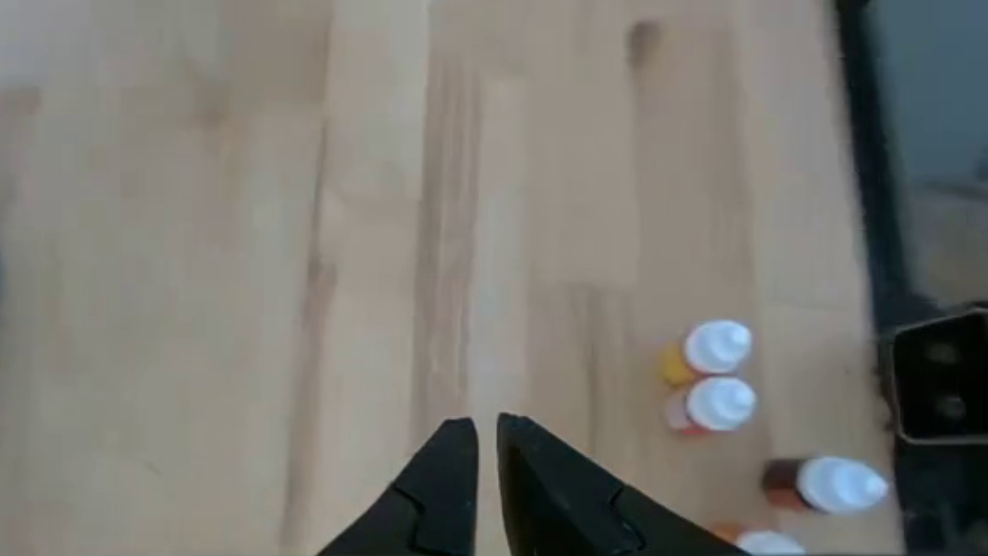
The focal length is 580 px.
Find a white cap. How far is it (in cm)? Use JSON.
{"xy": [721, 397], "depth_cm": 18.7}
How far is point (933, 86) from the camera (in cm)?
25.4
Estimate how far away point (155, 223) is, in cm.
25.5
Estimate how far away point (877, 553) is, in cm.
21.8
